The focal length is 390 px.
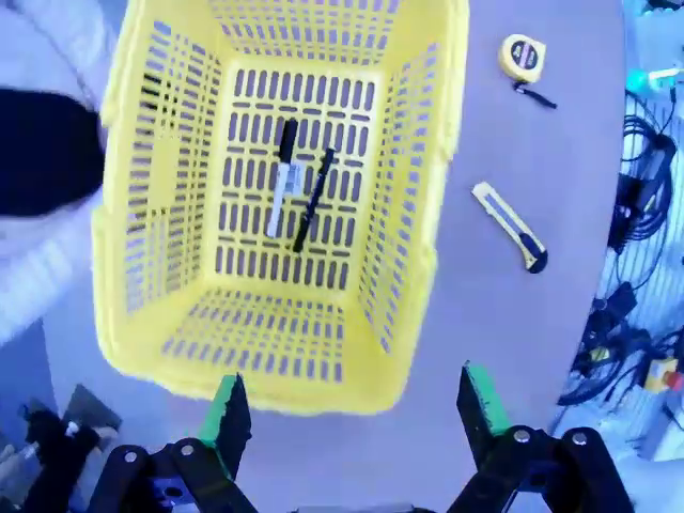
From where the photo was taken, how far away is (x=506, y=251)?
461 millimetres

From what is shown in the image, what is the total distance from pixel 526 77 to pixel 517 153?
0.10 meters

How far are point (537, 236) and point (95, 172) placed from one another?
0.56m

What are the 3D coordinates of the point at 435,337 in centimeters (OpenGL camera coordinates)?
(12.4, -10.0, -48.4)

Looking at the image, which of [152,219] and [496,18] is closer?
[152,219]

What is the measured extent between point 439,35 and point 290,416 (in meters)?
0.49

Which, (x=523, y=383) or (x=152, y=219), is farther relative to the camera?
(x=523, y=383)

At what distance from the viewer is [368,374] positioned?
1.066ft

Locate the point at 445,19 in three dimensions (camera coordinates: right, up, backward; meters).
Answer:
(0.076, 0.174, -0.235)

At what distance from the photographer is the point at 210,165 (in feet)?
1.38

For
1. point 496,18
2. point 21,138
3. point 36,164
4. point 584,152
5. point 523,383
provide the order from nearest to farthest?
1. point 21,138
2. point 36,164
3. point 496,18
4. point 584,152
5. point 523,383

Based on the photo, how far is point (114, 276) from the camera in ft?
0.91

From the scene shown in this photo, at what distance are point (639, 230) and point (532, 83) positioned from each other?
1.369 feet

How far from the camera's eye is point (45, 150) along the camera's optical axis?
0.30 m

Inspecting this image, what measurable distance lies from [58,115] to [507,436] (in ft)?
1.46

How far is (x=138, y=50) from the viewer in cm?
24.0

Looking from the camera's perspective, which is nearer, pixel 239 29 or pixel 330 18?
pixel 330 18

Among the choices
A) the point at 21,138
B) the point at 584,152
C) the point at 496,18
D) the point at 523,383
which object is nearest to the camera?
the point at 21,138

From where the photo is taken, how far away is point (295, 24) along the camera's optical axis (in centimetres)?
31.1

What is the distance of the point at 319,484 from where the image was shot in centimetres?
53.7

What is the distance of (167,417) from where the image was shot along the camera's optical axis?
50.7 cm

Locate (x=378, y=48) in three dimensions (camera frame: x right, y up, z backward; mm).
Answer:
(39, 211, -345)

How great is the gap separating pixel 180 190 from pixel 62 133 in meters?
0.15
